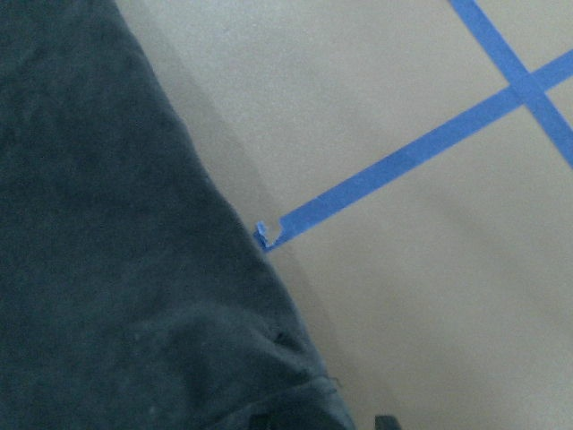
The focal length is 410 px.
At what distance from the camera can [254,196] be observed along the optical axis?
6.93 inches

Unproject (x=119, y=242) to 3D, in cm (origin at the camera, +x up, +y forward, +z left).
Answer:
(-1.2, 17.1, 6.9)

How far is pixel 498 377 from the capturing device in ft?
0.516

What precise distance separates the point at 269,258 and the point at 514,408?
0.109m

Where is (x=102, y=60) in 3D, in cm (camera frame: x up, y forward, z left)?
(6.8, 18.4, 8.2)

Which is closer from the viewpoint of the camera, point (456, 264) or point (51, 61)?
point (456, 264)

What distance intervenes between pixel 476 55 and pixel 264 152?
10.3 cm

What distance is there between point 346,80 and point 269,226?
0.073 meters

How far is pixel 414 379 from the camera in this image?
15.9 centimetres

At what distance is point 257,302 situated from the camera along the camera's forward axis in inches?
6.39

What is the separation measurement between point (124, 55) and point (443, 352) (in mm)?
182

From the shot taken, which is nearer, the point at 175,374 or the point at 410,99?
the point at 175,374

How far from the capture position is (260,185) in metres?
0.177

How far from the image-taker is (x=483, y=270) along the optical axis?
0.541 feet

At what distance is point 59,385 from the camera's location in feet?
0.527

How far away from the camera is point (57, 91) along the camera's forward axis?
0.185 m

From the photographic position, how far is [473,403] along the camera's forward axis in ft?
0.513

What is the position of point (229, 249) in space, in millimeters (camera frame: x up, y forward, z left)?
(-14, 167, 23)

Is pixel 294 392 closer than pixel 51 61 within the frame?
Yes

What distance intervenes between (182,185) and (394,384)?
0.115 m

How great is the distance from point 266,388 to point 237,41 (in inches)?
5.86
